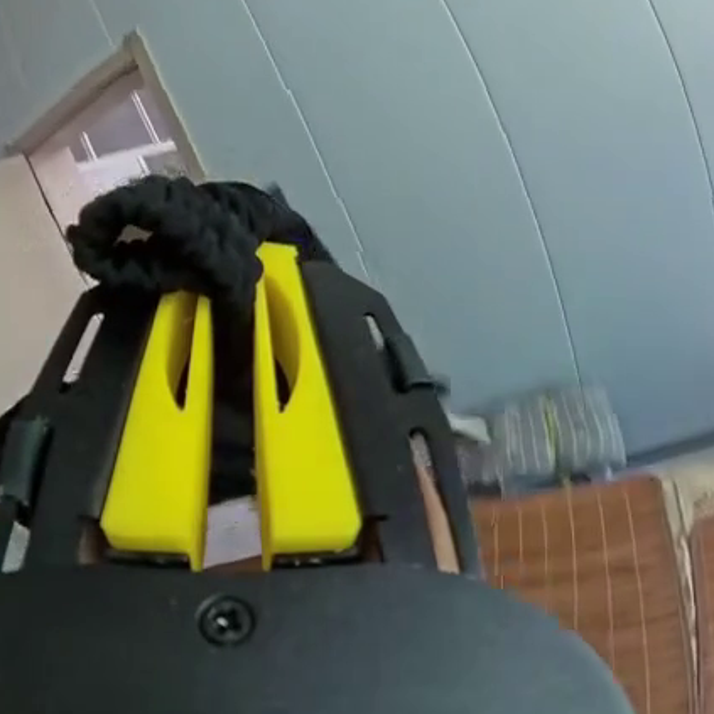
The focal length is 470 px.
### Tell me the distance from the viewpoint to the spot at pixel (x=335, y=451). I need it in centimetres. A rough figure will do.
It's about 8 cm away.

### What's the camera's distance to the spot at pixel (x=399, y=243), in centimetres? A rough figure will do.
Looks like 141 cm.

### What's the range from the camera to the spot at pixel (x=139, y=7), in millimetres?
Estimated at 1178 mm.

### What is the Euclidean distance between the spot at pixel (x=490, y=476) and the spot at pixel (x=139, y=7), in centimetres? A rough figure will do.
Looks like 181 cm.

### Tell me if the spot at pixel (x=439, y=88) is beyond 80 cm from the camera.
Yes.

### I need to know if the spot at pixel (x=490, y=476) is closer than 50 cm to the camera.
No.

